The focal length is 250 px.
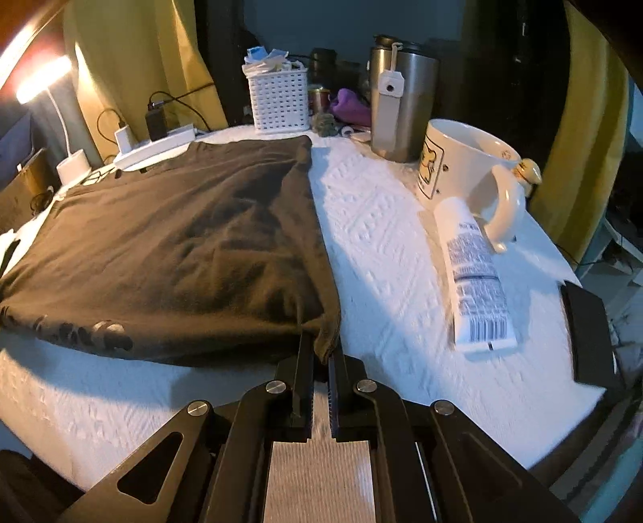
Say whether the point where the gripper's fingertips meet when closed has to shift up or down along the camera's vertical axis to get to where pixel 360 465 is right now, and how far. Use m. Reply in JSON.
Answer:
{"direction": "down", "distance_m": 0.058}

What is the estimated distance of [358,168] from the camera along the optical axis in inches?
11.12

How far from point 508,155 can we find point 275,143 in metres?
0.303

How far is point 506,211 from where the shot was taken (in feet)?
0.448

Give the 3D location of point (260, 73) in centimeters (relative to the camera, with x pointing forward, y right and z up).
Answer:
(29.9, -9.9, 32.3)

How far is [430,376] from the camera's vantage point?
0.120 m

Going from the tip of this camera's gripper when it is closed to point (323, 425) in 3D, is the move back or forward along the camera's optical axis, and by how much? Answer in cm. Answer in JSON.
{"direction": "back", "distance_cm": 2.3}

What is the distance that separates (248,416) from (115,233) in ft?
0.896

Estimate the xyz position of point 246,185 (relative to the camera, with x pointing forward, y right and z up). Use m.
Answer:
(0.235, -0.076, 0.088)

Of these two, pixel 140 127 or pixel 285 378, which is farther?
pixel 140 127

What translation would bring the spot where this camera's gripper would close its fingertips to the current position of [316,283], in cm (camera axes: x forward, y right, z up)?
(2.2, -0.4, 2.9)

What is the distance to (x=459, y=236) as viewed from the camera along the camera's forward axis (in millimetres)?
158

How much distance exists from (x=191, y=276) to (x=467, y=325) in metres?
0.189

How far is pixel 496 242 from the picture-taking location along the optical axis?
0.502 ft

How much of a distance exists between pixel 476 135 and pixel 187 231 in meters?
0.312

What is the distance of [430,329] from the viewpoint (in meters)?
0.141

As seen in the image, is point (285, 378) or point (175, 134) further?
point (175, 134)

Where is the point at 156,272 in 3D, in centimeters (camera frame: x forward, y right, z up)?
(16.5, -13.1, -0.1)

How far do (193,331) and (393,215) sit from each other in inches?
7.49

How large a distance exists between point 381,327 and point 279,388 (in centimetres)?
8.7

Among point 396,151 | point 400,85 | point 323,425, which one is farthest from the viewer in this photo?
point 396,151

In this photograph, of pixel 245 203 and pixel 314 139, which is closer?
pixel 245 203

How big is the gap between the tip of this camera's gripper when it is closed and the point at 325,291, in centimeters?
3.0

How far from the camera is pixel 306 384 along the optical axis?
7.7cm

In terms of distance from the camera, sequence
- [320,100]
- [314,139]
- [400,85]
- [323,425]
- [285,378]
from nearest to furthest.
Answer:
[285,378] < [323,425] < [400,85] < [314,139] < [320,100]

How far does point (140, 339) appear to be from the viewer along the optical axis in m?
0.119

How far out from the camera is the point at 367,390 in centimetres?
7.4
